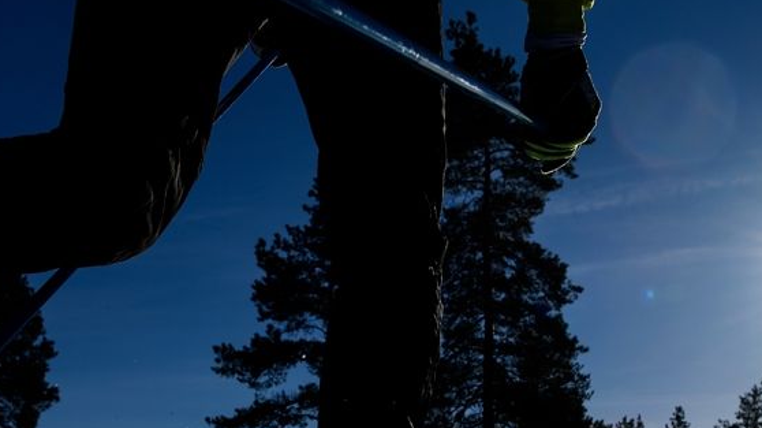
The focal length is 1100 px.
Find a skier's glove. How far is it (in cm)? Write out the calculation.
Position in the image: (557, 103)
Edge pixels: (553, 171), (559, 47)
Size in pixels = sqrt((559 - 553)**2 + (171 - 47)**2) = 124 px
Actual size ~ 13.8 cm
Distance = focal length * actual size / size in pixels = 1100 * 13.8 / 124 = 122.4 cm
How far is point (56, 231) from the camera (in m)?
0.891
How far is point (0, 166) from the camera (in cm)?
86.9
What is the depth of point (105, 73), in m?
0.947
